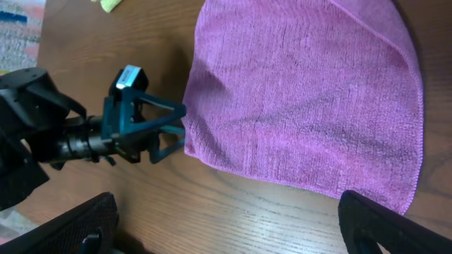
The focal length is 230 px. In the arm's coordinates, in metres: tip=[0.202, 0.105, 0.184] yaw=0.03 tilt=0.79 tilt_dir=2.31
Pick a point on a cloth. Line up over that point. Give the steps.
Cloth: at (304, 120)
Going straight down, the gripper lands at: (320, 178)
Offset right in the image ≈ -0.014 m
Offset up in the image ≈ 0.066 m
Image right, in the arm's axes = (cos(yaw), sin(yaw)) = (cos(0.03), sin(0.03)) = (1.000, 0.030)
Image up, in the arm's axes = (-sin(yaw), cos(yaw)) = (-0.030, 1.000)
Move = offset right × image right + offset up × image up = -0.014 × (1.000, 0.030) + 0.066 × (-0.030, 1.000) = (-0.016, 0.066) m
Goal = tip + move = (0.202, 0.105) + (-0.016, 0.066) = (0.186, 0.171) m
Length of the move = √((-0.016)² + 0.066²) = 0.068 m
Lined up to begin with (within 0.02 m)? 0.068 ≥ 0.02, so no
